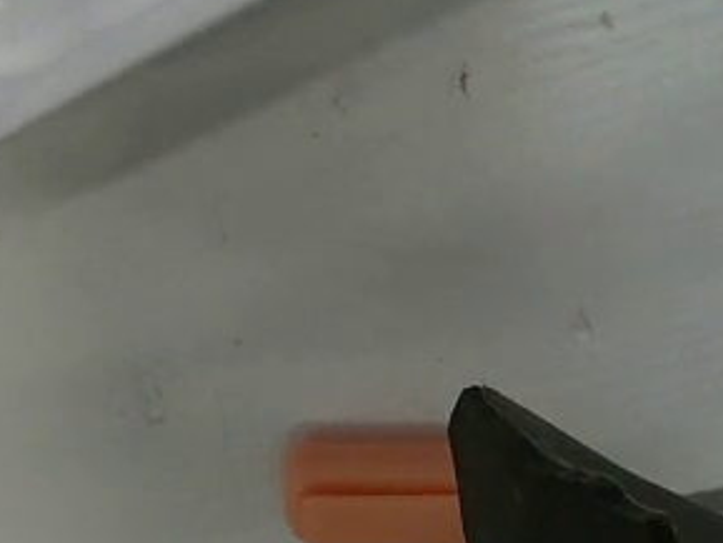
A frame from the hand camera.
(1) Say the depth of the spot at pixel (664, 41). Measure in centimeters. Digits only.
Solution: 18.0
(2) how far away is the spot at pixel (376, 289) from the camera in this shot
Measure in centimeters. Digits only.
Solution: 20.2
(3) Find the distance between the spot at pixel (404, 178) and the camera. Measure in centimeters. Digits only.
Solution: 19.1
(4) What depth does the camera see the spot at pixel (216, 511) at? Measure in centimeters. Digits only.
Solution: 22.8
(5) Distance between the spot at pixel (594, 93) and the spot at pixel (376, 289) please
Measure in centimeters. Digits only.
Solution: 5.5
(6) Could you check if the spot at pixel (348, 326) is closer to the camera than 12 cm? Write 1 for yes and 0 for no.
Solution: 0
